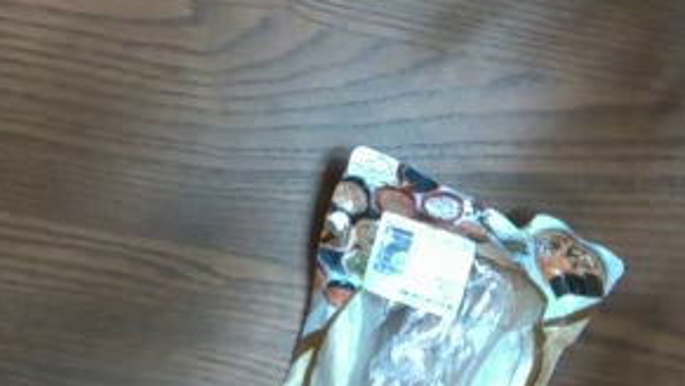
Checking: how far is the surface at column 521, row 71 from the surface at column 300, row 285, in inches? That's roughly 6.4 in.
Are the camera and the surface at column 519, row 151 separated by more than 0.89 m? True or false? false
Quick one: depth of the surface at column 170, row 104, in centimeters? Approximately 38.4 cm.
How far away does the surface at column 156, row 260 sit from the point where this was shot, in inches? Maybe 15.1 in.
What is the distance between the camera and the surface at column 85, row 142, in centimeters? Maybe 37.7 cm.
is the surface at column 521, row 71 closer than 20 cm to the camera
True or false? false
